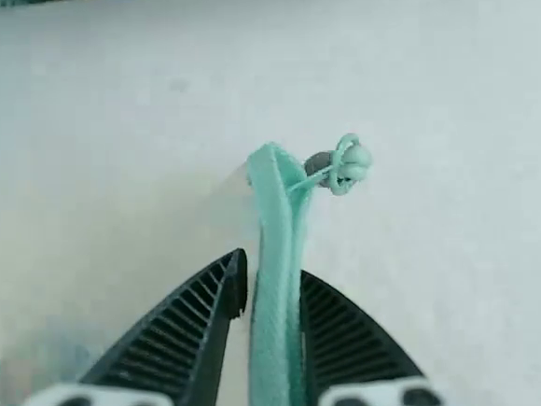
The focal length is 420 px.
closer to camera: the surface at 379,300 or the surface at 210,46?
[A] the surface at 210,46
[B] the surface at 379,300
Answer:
[B]
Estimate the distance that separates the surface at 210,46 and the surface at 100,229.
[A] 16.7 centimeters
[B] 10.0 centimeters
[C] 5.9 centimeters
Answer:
[A]
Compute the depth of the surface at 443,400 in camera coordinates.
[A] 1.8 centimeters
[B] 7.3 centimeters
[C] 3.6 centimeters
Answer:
[B]
